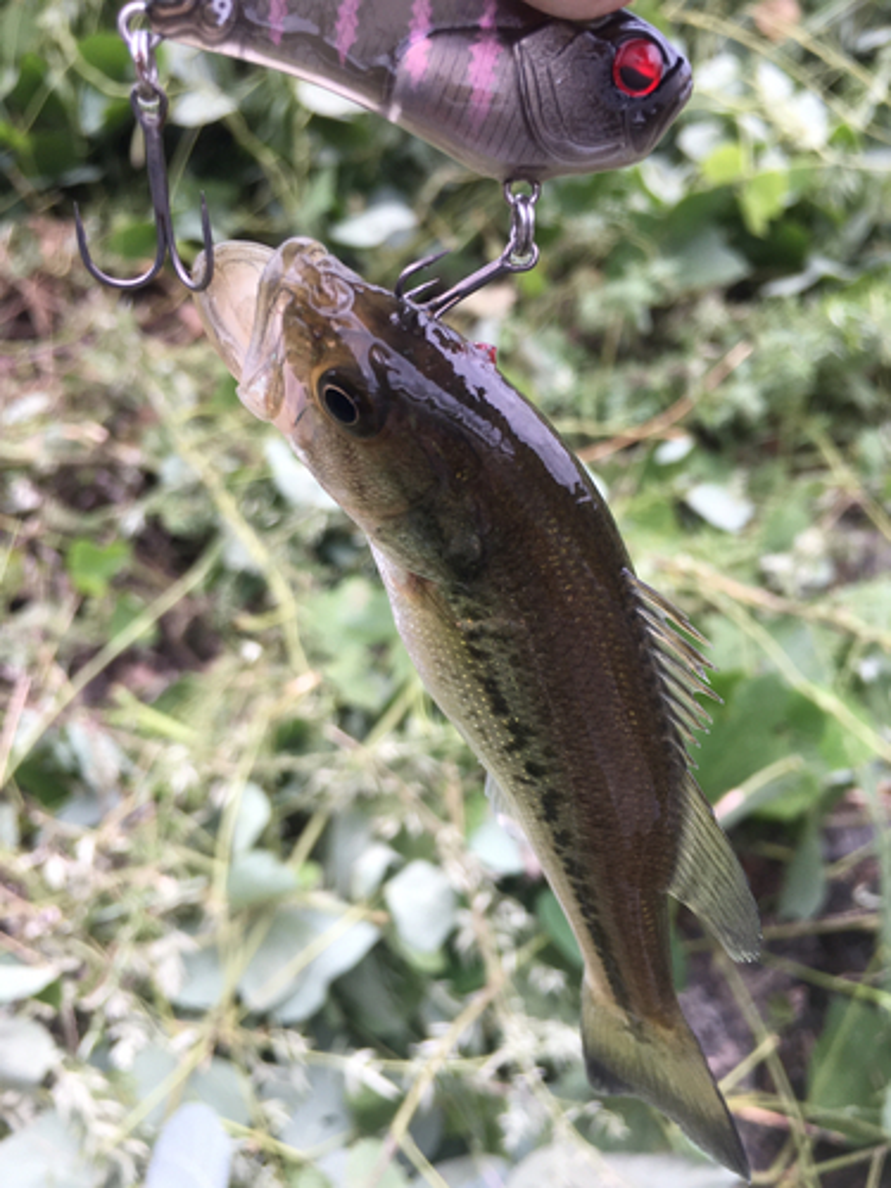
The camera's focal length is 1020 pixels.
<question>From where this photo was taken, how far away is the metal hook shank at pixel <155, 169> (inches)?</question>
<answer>roughly 5.1 inches</answer>
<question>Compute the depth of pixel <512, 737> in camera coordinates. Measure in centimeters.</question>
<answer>roughly 14.3 centimeters</answer>
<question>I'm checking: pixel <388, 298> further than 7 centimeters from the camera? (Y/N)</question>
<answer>Y</answer>
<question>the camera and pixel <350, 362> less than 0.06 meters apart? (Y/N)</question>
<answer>N</answer>
